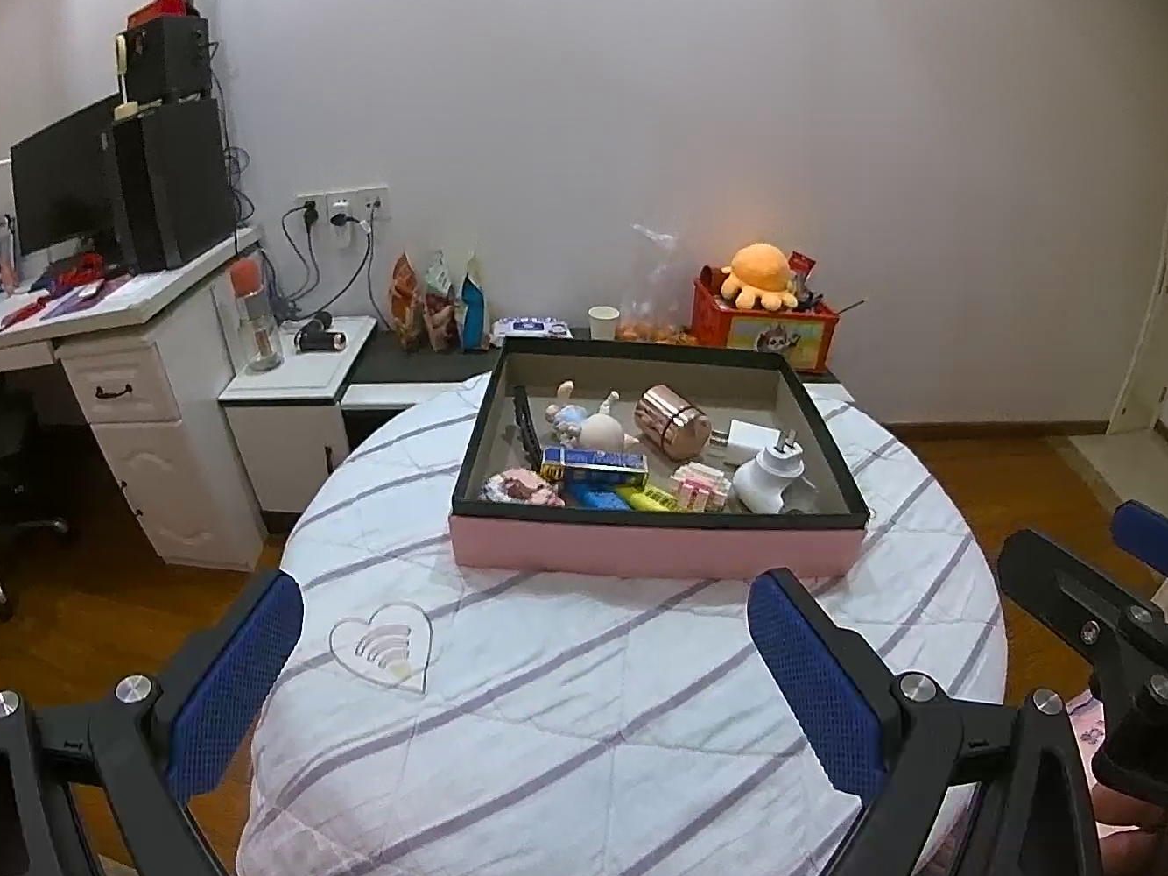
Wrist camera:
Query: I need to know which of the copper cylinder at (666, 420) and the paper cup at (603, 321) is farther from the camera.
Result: paper cup
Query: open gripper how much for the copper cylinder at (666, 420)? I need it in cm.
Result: 4.6
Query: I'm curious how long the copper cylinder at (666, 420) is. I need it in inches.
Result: 2.7
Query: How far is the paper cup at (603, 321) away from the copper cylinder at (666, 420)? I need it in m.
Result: 0.886
